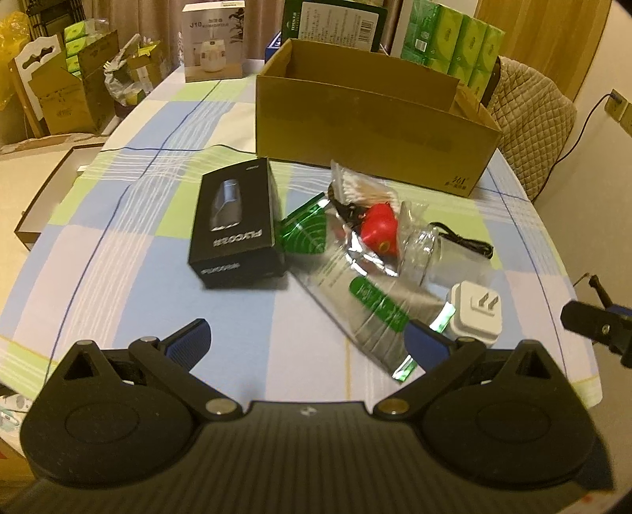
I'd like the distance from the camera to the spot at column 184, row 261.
29.1 centimeters
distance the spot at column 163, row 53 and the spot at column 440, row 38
106.8 centimeters
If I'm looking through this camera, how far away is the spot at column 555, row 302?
30.9 centimeters
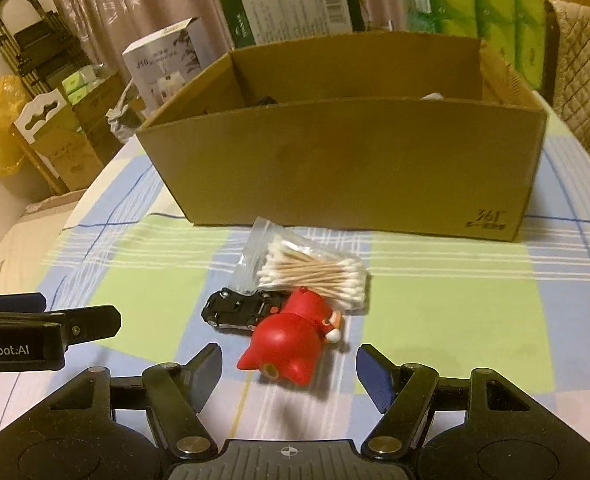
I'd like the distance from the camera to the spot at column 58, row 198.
117.3 centimeters
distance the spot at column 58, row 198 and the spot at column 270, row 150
139.4 centimeters
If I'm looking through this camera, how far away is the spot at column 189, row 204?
32.7 centimeters
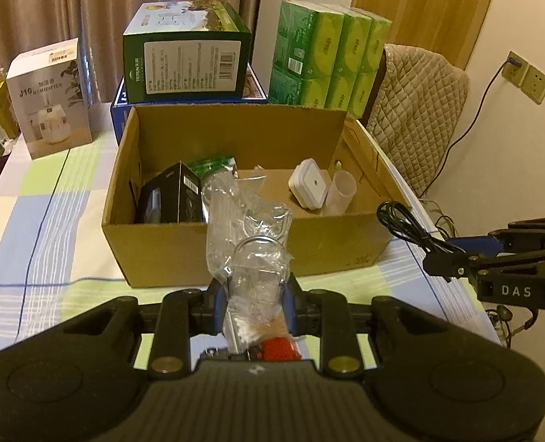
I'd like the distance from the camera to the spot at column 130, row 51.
36.6 centimeters
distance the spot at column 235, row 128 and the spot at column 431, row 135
73.8 centimeters
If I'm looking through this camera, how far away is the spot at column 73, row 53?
36.1 centimeters
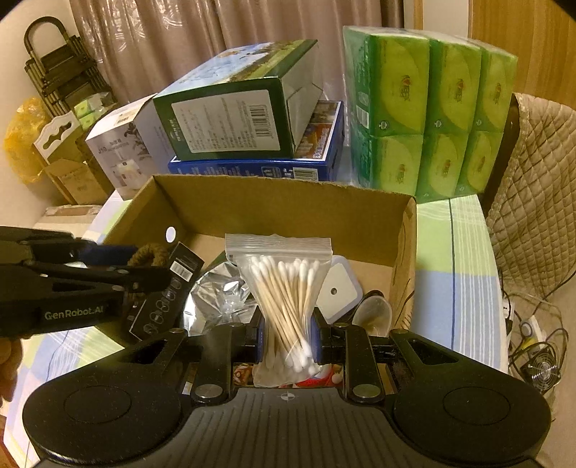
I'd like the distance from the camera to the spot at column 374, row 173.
35.3 centimeters
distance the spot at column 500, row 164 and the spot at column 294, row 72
42.0 centimeters
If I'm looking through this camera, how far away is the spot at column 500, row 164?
38.6 centimeters
